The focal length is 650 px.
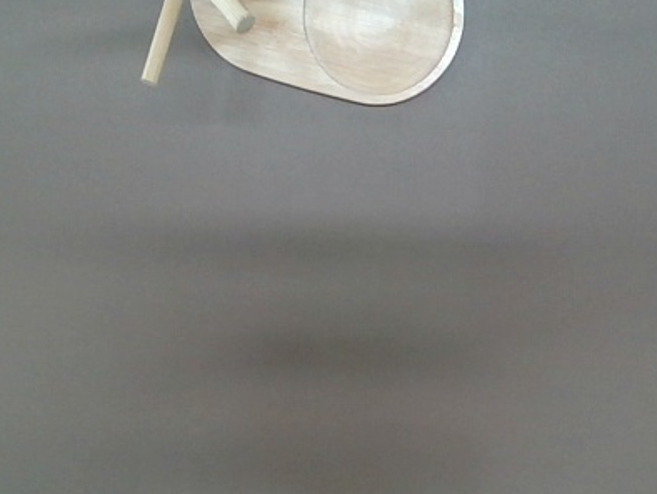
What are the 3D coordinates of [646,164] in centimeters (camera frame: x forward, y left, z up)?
(54.4, -27.3, 7.1)

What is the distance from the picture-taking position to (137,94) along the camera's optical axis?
0.56 m

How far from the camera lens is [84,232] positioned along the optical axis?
1.917 ft

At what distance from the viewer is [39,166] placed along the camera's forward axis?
0.57 metres

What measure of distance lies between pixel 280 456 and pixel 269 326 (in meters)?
0.13

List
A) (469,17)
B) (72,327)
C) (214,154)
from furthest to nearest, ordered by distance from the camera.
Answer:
(72,327) > (214,154) > (469,17)

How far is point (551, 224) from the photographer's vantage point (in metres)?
0.56

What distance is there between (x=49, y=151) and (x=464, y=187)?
358mm

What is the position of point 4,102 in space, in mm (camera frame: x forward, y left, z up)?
(565, 272, 120)

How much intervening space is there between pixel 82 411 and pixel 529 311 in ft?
1.42

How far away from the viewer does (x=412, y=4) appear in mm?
523

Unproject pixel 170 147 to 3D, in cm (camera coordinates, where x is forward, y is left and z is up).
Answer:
(56.5, 13.4, 8.4)

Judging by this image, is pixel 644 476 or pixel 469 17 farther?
pixel 644 476

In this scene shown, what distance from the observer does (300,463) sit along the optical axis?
0.62m

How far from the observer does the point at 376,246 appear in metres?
0.57

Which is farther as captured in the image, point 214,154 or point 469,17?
point 214,154

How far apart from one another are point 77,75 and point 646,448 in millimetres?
618

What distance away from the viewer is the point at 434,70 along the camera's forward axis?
1.745 feet

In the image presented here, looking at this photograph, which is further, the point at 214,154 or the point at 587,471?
the point at 587,471

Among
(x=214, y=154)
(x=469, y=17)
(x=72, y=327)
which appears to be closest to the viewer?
(x=469, y=17)

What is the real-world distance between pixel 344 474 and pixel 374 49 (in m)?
0.39

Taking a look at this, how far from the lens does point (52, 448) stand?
632 mm

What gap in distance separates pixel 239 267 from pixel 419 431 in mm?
231
